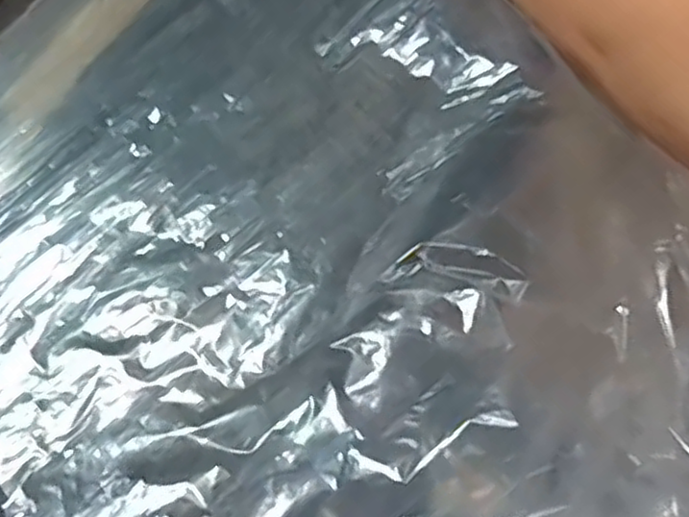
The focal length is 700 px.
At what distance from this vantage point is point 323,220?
0.332 metres

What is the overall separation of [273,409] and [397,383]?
0.053 metres

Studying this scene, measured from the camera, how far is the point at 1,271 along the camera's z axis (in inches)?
12.16

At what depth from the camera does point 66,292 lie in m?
0.309

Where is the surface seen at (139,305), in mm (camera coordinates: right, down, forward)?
(-94, 22, 311)

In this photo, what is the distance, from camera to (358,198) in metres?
0.336

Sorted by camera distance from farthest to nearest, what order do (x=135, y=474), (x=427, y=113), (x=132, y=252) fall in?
1. (x=427, y=113)
2. (x=132, y=252)
3. (x=135, y=474)

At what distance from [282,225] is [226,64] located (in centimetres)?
9.7

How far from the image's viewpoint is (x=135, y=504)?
28.1 cm

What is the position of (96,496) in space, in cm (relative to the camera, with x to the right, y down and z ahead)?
(-10.3, 9.9, 28.2)

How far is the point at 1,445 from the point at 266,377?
0.118 metres

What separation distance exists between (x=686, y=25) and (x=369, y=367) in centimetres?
19.3

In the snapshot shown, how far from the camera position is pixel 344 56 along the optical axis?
0.367 m

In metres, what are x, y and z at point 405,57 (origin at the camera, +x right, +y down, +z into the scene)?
(0.030, -0.103, 0.363)

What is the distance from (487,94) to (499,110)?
0.011m

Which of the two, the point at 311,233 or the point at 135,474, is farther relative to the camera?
the point at 311,233

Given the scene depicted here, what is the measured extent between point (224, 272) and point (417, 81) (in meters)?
0.138

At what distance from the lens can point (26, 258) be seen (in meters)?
0.311

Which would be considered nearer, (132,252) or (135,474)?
(135,474)

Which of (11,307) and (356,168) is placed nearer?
(11,307)

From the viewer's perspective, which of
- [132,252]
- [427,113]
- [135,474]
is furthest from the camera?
[427,113]

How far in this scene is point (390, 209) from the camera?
0.334 m

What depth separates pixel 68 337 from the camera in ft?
0.994
